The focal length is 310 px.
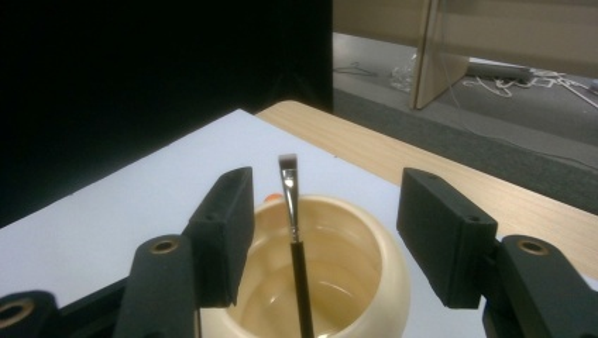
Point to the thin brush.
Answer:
(295, 240)

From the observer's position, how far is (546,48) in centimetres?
121.0

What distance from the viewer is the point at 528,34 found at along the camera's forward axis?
123.5 cm

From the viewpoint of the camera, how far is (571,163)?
51.09 inches

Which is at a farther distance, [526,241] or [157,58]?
[157,58]

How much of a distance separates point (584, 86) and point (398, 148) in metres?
2.129

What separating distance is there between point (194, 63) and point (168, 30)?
9.9 centimetres

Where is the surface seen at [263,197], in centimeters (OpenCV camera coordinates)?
(-3.7, 3.0, 32.3)

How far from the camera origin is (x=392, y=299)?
12.9cm

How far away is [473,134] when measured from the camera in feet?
4.954

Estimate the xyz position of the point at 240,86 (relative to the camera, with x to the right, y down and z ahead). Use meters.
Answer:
(-0.175, -0.249, 0.928)

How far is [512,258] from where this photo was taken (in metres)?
0.060

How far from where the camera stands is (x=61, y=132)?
0.574 meters

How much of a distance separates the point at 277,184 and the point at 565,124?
1.824 m

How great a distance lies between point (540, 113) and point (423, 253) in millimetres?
2012

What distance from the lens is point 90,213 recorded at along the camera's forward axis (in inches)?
13.00

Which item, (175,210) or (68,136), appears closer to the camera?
(175,210)

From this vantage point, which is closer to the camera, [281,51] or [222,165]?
[222,165]
